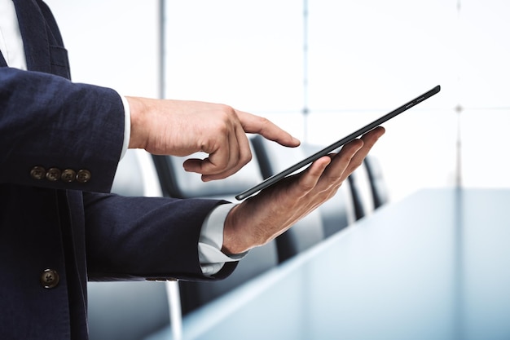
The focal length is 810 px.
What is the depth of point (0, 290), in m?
0.891
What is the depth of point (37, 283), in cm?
90.4
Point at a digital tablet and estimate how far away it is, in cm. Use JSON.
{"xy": [336, 145], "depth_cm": 81.7}
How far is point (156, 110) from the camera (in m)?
0.804
